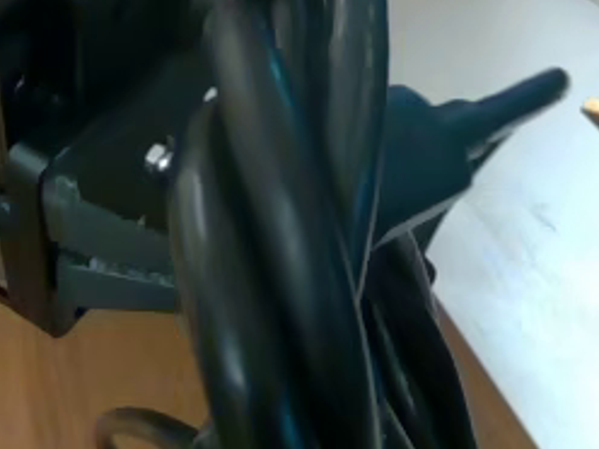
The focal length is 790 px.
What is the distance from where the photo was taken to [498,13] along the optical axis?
784 millimetres

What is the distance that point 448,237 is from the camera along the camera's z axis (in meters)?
0.858

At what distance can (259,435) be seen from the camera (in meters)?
0.067

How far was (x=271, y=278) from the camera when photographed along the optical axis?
0.232 feet

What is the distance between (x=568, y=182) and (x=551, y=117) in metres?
0.064

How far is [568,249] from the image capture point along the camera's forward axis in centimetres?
69.3

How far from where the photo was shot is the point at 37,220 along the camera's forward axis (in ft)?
0.560

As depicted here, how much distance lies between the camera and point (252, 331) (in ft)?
0.226

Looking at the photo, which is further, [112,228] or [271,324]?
[112,228]

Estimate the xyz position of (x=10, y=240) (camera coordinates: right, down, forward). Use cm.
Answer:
(-6.6, 0.3, 18.2)

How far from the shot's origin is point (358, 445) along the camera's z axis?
70mm

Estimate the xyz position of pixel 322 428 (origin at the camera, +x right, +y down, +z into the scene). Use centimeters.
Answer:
(0.2, 1.7, 7.0)

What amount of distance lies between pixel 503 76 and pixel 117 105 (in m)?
0.662

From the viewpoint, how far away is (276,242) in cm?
7.1

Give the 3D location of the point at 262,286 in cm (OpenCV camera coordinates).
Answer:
(-0.3, 0.5, 7.1)

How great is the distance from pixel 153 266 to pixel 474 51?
0.709 m

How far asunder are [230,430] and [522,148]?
28.25 inches

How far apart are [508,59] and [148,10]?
0.655 meters

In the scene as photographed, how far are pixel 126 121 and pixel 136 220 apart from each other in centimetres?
2.4
